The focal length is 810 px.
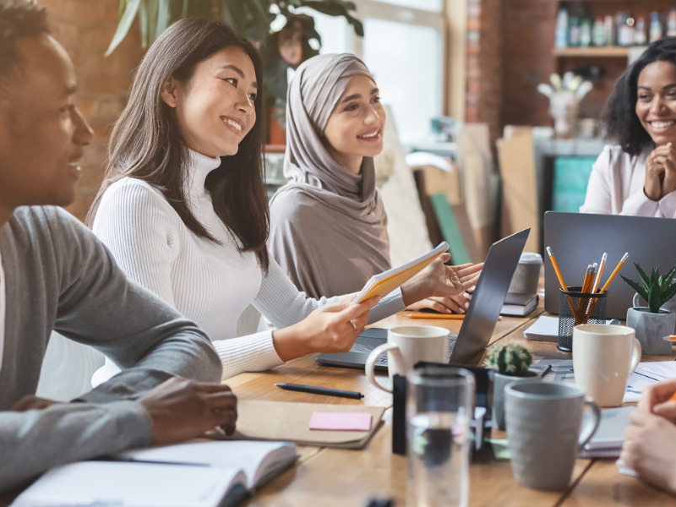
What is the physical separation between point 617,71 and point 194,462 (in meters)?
5.29

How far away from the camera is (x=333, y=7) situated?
2.94m

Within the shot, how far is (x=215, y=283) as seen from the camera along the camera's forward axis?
169 cm

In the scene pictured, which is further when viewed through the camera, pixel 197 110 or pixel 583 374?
pixel 197 110

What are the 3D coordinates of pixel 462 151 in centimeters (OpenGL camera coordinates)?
(72, 59, -465)

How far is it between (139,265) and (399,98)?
3.61 meters

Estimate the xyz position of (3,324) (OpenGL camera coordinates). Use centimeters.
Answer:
(-43, -9, -102)

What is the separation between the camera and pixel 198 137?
170 cm

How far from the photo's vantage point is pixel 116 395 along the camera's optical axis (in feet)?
3.42

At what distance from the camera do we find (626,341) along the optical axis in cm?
116

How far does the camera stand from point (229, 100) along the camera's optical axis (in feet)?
5.57

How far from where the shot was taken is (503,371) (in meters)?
1.01

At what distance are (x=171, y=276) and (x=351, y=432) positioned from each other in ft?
2.34

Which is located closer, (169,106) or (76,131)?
(76,131)

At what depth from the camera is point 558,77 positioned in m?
5.64

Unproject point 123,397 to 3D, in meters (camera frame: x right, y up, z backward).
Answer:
(-0.28, -0.19, -1.04)

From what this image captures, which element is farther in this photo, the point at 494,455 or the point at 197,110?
the point at 197,110

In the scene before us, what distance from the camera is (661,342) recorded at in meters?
1.48

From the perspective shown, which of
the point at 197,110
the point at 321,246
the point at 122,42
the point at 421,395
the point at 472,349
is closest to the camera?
the point at 421,395

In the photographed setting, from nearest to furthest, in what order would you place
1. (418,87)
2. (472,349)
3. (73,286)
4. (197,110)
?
1. (73,286)
2. (472,349)
3. (197,110)
4. (418,87)

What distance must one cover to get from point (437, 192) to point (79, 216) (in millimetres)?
2051

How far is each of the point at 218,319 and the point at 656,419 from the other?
1.02 metres

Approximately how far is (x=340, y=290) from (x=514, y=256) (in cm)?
85
